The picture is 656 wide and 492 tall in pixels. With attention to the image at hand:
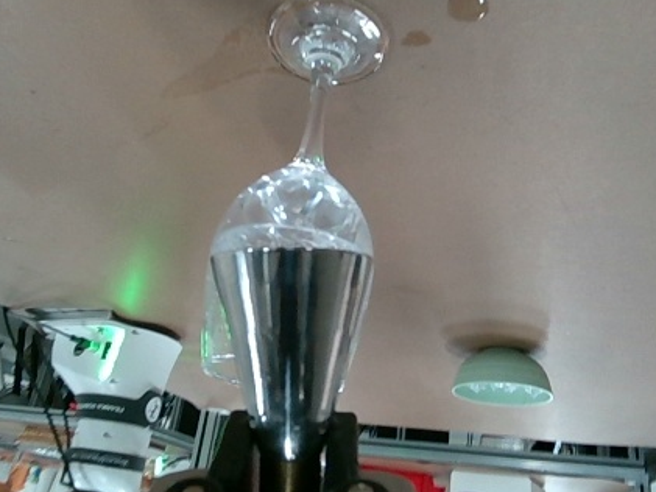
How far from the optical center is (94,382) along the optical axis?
0.889 m

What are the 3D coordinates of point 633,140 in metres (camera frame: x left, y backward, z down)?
(-0.200, -0.392, -0.069)

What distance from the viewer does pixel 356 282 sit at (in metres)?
0.150

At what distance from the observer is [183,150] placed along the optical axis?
469 mm

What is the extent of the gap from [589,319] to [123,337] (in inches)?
25.50

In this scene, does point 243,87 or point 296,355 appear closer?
point 296,355

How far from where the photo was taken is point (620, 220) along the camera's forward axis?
48.7 cm

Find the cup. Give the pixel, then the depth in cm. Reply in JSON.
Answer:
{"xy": [290, 329], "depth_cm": 14.4}

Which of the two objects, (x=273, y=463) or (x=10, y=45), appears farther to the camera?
(x=10, y=45)

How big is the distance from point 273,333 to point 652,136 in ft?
1.121

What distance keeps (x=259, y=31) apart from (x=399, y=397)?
968mm

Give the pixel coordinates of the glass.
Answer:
[298, 207]

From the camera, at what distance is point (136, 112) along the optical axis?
43.1cm

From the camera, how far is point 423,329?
0.795m

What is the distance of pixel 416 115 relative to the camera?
0.398 m

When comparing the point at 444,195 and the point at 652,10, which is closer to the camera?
the point at 652,10

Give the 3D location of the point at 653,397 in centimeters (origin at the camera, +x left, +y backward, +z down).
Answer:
(-52.6, -96.9, 24.5)

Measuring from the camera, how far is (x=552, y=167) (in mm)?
431

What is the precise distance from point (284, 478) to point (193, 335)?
2.767 ft
